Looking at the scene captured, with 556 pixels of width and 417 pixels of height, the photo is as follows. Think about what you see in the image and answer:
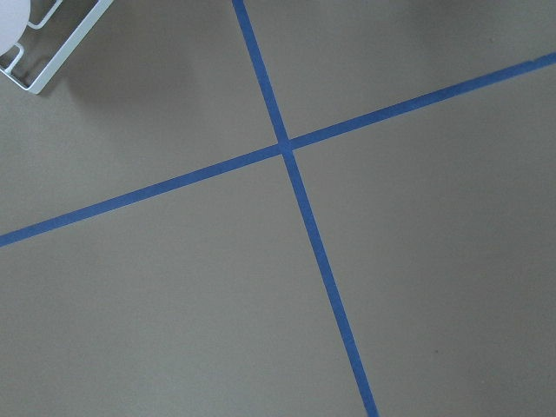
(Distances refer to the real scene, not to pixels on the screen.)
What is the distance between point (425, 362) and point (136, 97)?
360 mm

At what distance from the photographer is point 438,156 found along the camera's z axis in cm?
36.6

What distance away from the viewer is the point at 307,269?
37.2 centimetres

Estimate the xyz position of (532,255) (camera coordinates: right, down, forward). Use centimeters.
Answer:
(23.0, 4.1, 36.5)

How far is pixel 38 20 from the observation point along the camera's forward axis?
14.60 inches

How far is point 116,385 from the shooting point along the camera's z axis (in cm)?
37.9

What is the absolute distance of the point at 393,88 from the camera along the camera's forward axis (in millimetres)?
366

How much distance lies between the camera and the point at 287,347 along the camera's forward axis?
37.3cm

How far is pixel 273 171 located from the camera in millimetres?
371

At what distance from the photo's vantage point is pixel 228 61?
37.0 centimetres

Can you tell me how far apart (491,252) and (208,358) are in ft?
0.909

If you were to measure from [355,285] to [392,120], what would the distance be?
0.154m

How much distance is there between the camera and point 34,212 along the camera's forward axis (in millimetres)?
378

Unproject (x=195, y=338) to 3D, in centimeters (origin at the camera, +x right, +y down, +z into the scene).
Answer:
(-7.7, 11.9, 37.6)

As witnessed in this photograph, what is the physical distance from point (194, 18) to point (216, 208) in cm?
17.5

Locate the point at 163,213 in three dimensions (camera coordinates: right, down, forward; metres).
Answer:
(-0.106, 0.002, 0.375)

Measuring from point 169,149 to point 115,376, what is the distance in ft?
0.717

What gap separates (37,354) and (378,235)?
338mm
